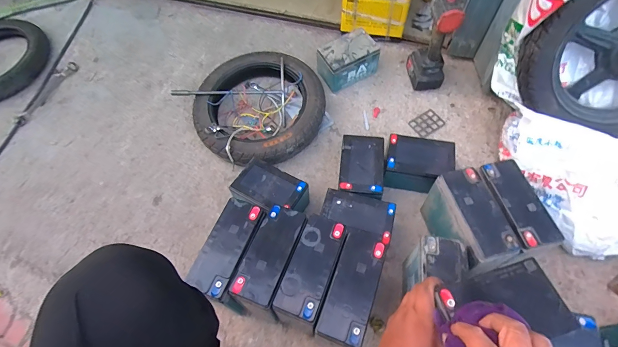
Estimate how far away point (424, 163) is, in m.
0.725
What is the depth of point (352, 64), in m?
0.878
